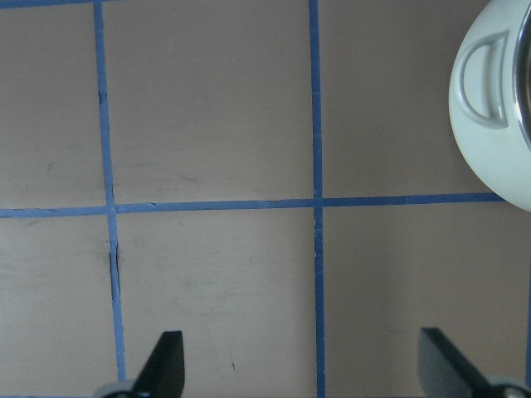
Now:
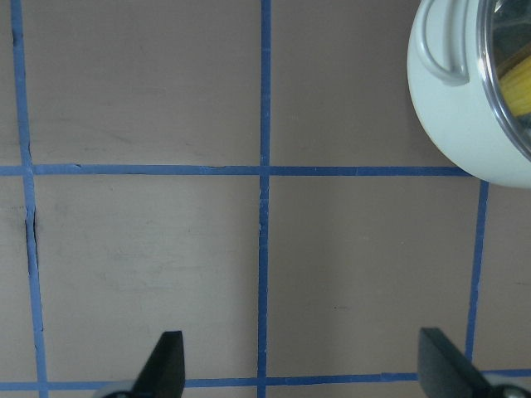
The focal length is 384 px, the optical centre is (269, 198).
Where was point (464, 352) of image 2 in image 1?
[523, 376]
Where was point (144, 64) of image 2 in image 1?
[209, 113]
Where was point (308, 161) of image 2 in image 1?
[358, 192]
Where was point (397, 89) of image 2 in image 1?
[442, 121]
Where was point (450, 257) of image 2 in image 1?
[504, 281]
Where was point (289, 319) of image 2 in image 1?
[345, 342]
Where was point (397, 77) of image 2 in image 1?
[441, 111]
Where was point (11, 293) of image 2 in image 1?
[97, 317]
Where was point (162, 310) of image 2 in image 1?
[227, 333]
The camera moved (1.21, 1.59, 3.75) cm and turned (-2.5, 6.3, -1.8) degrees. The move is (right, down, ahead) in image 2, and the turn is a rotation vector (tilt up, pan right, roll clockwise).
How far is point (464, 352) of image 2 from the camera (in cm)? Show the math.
In image 1: (523, 376)
Lens distortion: small
Without the rotation = (523, 376) rotated by (2.5, -6.3, 1.8) degrees = (457, 353)
Parallax in x = 457 − 464 = -7 px, too small to triangulate
Depth by eye ≈ 44.5 cm
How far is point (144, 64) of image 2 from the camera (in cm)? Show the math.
In image 1: (209, 113)
Lens distortion: small
Without the rotation = (209, 113) rotated by (2.5, -6.3, 1.8) degrees = (167, 90)
Parallax in y = 90 − 64 = 26 px
Pixels from centre = 90 − 198 = -108 px
Depth = (focal length × move down − pixels from centre × move ahead) ÷ parallax = (384 × 1.59 − (-108) × 3.75) ÷ 26 = (610.56 − (-405)) ÷ 26 = 1015.56 ÷ 26 = 39.1 cm
